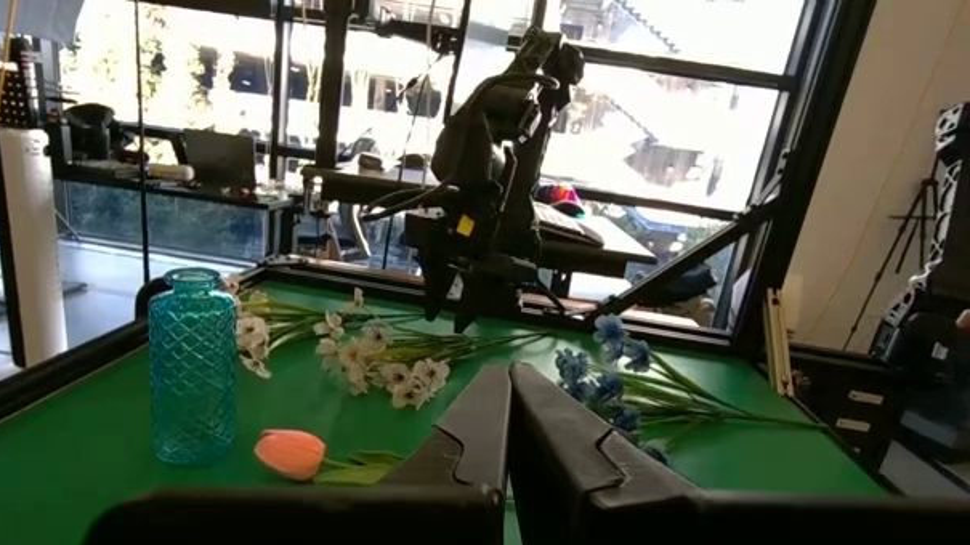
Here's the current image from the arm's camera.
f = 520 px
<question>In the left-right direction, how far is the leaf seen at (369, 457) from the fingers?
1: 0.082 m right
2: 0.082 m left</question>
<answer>2: 0.082 m left</answer>
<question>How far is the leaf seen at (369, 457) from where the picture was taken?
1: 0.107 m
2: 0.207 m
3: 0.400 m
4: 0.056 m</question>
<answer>3: 0.400 m</answer>
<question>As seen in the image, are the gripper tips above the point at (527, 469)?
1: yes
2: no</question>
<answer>1: yes</answer>
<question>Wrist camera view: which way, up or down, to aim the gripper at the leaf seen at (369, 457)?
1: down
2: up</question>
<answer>1: down</answer>
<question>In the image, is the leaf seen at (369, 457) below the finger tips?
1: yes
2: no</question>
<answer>1: yes</answer>
